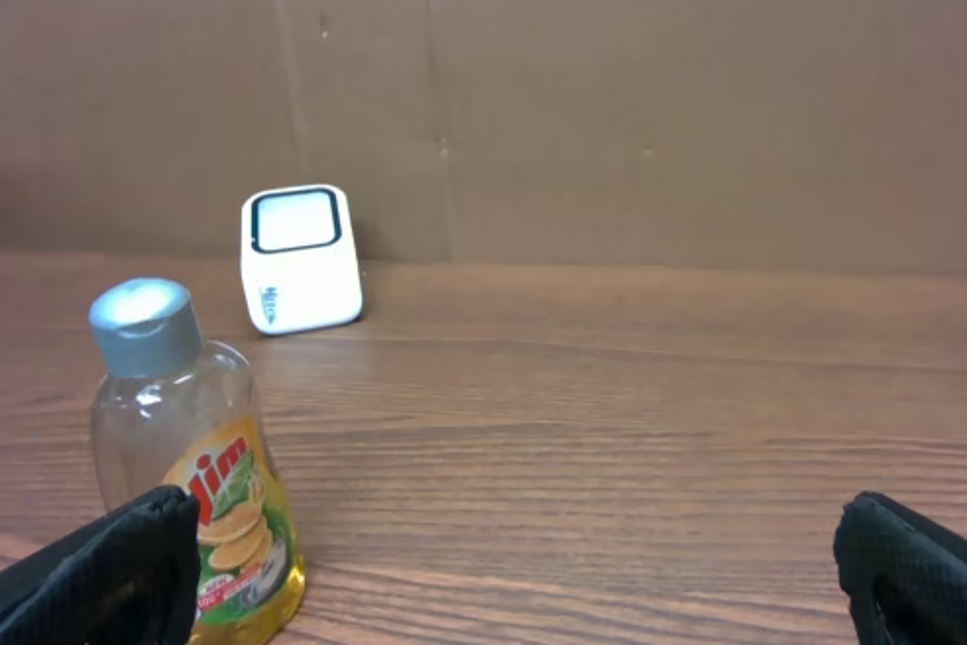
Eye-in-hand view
Along the gripper's pointing direction, would the bottle @ column 175, row 411 lie beyond a 200 millimeters advance?
No.
Which way is the bottle @ column 175, row 411 from the fingertips, left or right, and how far (millimeters)?
Left: 129 millimeters.
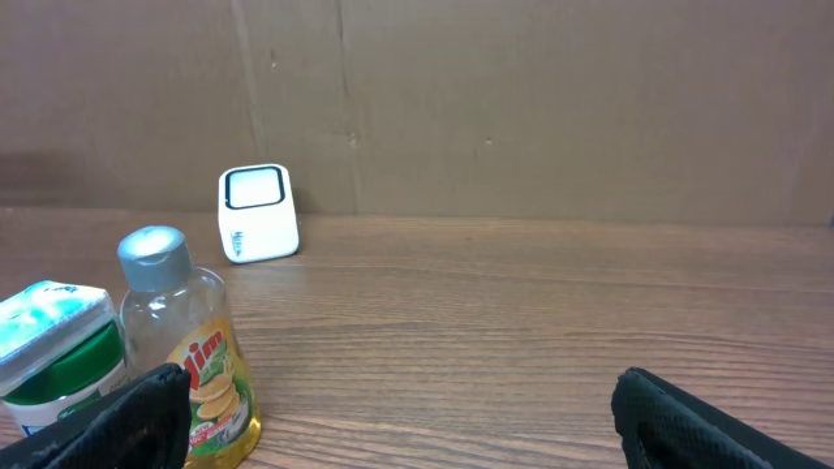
Along the gripper's pointing direction, would the bottle @ column 175, row 318 lie beyond a 300 millimeters advance?
No.
Which way is the bottle @ column 175, row 318 from the fingertips, left or right, and how far (millimeters)?
Left: 129 millimeters.
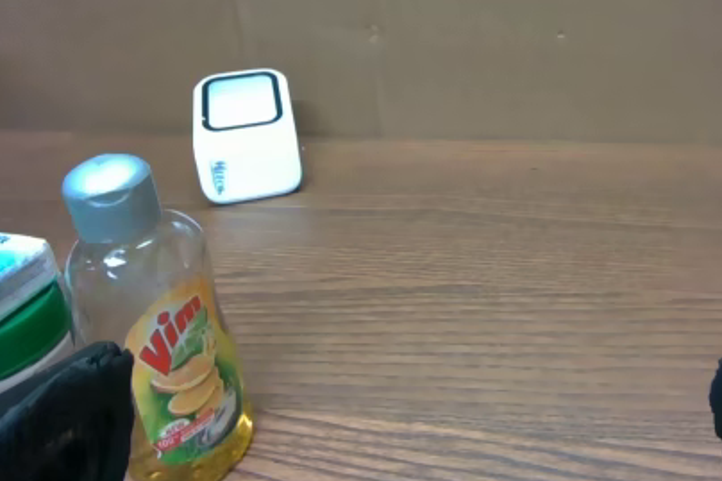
Along the gripper's pointing direction, would the bottle @ column 140, row 274 lie beyond a 200 millimeters advance?
No.
Which way is the bottle @ column 140, row 274 from the fingertips, left or right, and how far (millimeters)?
Left: 119 millimeters.
